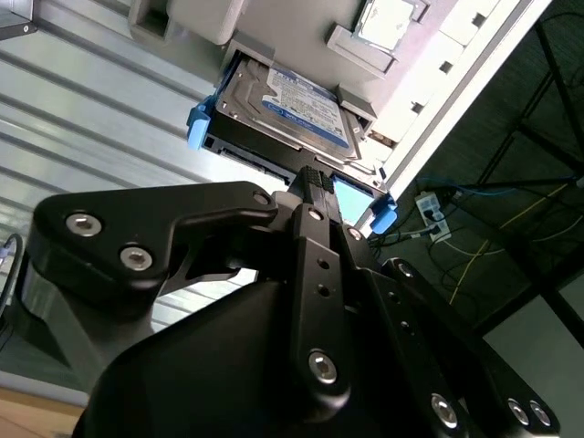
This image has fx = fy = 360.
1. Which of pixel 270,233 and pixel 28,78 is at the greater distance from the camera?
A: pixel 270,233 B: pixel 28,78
B
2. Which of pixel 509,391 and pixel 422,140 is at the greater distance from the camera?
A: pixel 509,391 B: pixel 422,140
B
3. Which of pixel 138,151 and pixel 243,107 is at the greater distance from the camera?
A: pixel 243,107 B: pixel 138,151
B
